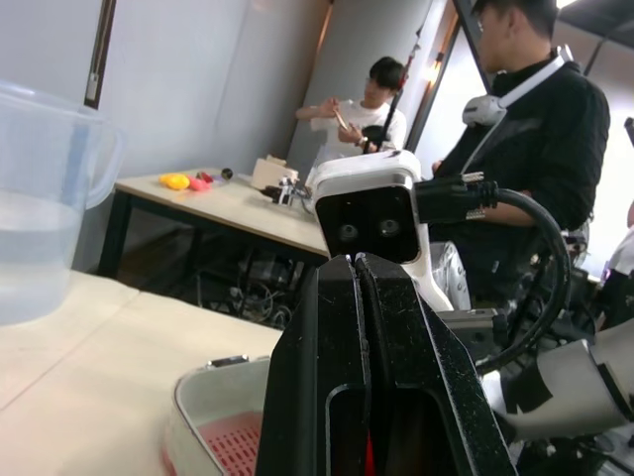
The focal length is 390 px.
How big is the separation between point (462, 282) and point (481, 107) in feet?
2.616

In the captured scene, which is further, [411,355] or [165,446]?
[165,446]

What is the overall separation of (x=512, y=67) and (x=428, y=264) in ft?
3.311

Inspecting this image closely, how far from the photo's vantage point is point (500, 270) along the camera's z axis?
36.76 inches

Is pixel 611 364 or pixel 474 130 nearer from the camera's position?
pixel 611 364

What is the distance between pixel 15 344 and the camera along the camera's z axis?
1.402ft

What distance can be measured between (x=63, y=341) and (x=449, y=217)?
0.480 metres

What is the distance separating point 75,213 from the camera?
50.2cm

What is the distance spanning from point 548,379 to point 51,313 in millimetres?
564

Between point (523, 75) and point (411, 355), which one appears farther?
point (523, 75)

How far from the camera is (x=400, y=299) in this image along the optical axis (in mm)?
71

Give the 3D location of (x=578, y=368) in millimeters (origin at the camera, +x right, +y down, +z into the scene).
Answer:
(204, 101, 301)

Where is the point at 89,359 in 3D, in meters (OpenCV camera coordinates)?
(-0.259, 0.137, 0.441)

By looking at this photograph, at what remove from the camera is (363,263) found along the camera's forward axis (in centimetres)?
8.6

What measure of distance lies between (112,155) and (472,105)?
0.805 m

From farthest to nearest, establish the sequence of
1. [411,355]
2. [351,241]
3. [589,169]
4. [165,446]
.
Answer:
[589,169] → [165,446] → [351,241] → [411,355]

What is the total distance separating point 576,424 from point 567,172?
28.94 inches

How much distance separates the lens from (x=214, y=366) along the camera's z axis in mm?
372

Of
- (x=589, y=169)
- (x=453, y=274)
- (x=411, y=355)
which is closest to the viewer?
(x=411, y=355)

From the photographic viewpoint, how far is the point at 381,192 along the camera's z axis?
161 millimetres

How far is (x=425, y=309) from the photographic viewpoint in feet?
0.233

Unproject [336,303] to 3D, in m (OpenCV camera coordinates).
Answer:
(0.003, 0.011, 0.069)

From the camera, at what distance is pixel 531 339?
0.553 feet
